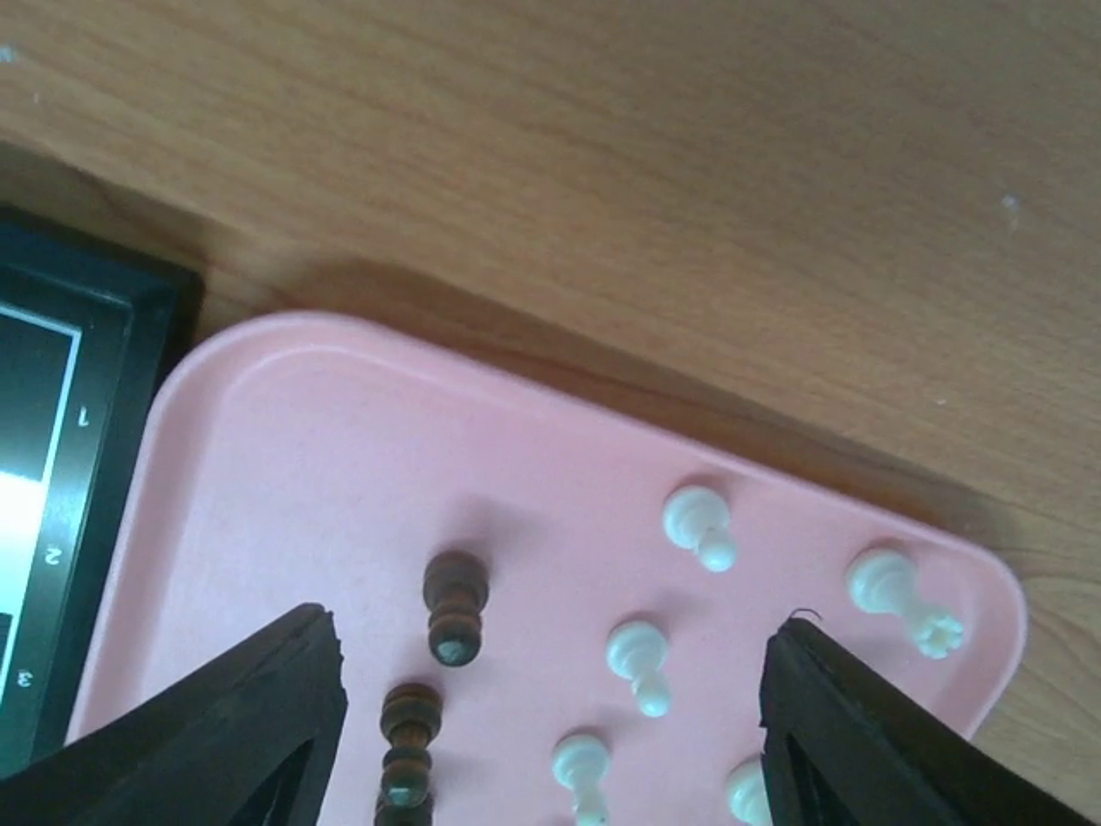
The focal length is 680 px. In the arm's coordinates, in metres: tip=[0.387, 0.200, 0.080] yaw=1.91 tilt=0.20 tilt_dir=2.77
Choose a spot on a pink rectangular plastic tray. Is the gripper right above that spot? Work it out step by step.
Pink rectangular plastic tray: pixel (322, 451)
Where the gripper would land: (524, 476)
Gap right in the image ≈ -0.045 m
Gap up in the image ≈ 0.008 m
Image right, in the arm's axes = (cos(yaw), sin(yaw)) = (cos(1.91), sin(1.91)) = (-0.333, 0.943)
Image up, in the arm's axes = (-sin(yaw), cos(yaw)) = (-0.943, -0.333)
Move = gap right × image right + gap up × image up = -0.045 × (-0.333, 0.943) + 0.008 × (-0.943, -0.333) = (0.007, -0.045) m
New position = tip + move = (0.387, 0.200) + (0.007, -0.045) = (0.394, 0.155) m
Length of the move = √(0.007² + (-0.045)²) = 0.046 m
Lined up (within 0.02 m)? 0.046 ≥ 0.02, so no
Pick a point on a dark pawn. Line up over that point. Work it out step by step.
Dark pawn: pixel (456, 577)
Where the gripper would land: (524, 476)
Gap right in the image ≈ -0.016 m
Gap up in the image ≈ -0.021 m
Image right, in the arm's axes = (cos(yaw), sin(yaw)) = (cos(1.91), sin(1.91)) = (-0.333, 0.943)
Image up, in the arm's axes = (-sin(yaw), cos(yaw)) = (-0.943, -0.333)
Move = gap right × image right + gap up × image up = -0.016 × (-0.333, 0.943) + (-0.021) × (-0.943, -0.333) = (0.025, -0.008) m
New position = tip + move = (0.387, 0.200) + (0.025, -0.008) = (0.412, 0.192) m
Length of the move = √(0.025² + (-0.008)²) = 0.026 m
Lined up already (within 0.02 m)? 0.026 ≥ 0.02, so no
